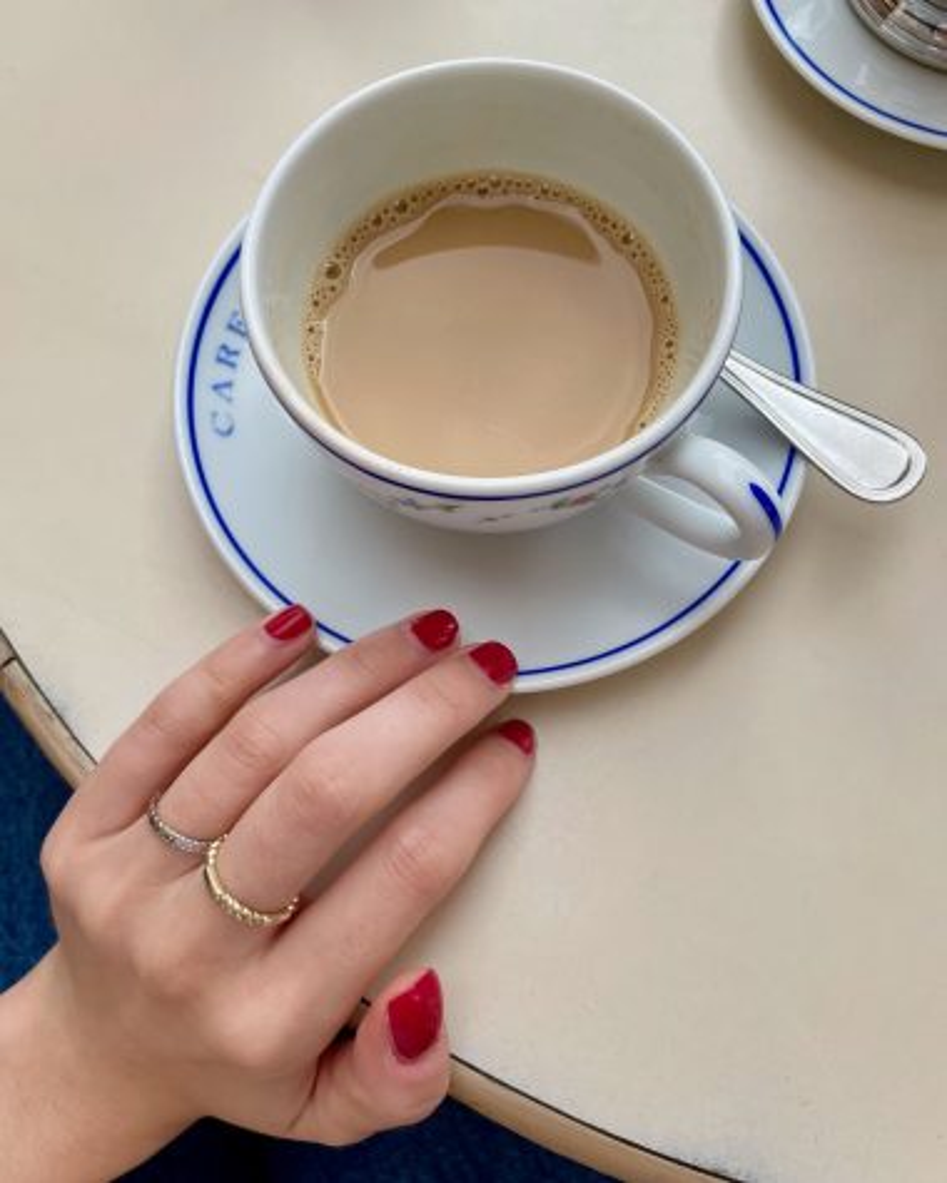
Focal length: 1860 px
### What is the direct line distance between the white coffee cup located at [581, 160] and the silver metal object located at [833, 432]? Measure in metres. Tell me briefly.
Somewhere around 0.086 meters.

### What distance separates the silver metal object located at [833, 432] from the camera? Measure in metres. Tell me briefly.
Around 0.422 meters.

### Say the depth of the white saucer located at [424, 566]. Measure in metres. Tell me briefly.
The camera is 0.425 meters from the white saucer located at [424, 566].

### please estimate depth for the gold ring located at [235, 902]
Measure in metres. Tell me briefly.
0.402 meters.

### distance camera the white coffee cup
Measure in metres. Tell me briefly.
0.431 meters from the camera.

